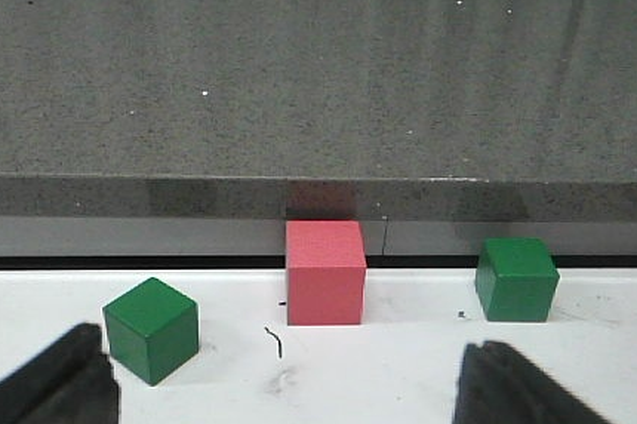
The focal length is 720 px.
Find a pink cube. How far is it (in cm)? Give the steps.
Location: (323, 249)
Opposite edges: (325, 221), (325, 323)
Apparent size = 323 − 221 = 102 px
True size ≈ 8.1 cm
Depth = focal length × true size ÷ apparent size = 720 × 8.1 ÷ 102 = 57.2 cm
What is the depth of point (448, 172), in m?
0.59
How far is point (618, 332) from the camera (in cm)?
58.0
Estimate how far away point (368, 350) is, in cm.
55.6
